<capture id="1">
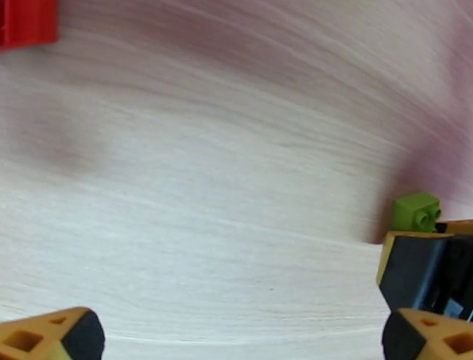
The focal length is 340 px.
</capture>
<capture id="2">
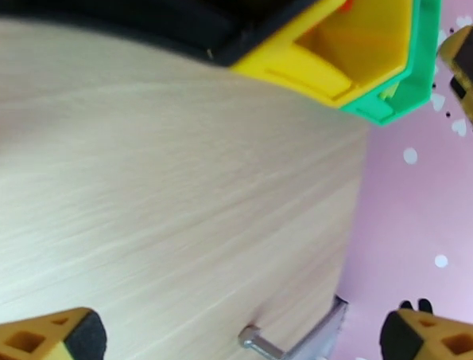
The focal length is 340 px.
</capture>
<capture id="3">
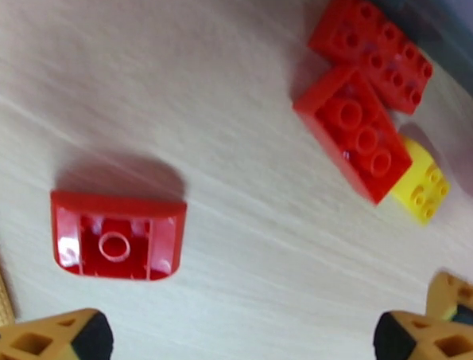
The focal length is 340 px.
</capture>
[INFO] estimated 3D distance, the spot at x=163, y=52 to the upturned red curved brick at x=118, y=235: 3.1 in
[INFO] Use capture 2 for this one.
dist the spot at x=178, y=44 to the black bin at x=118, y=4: 1.4 in
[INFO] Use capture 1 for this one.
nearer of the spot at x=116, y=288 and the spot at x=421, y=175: The spot at x=116, y=288
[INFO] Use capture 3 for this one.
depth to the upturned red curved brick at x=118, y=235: 5.1 in
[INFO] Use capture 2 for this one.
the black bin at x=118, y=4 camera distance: 3.8 in
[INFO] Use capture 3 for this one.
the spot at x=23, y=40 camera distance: 4.3 in
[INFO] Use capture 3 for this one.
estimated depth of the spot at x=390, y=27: 5.2 in
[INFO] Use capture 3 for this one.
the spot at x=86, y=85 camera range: 5.0 in
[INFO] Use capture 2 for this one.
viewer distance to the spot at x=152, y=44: 4.8 in
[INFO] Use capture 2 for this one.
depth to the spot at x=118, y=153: 6.3 in
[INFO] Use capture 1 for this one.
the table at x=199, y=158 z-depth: 5.9 in
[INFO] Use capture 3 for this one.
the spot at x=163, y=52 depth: 5.1 in
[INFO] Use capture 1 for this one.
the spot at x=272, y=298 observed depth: 7.8 in
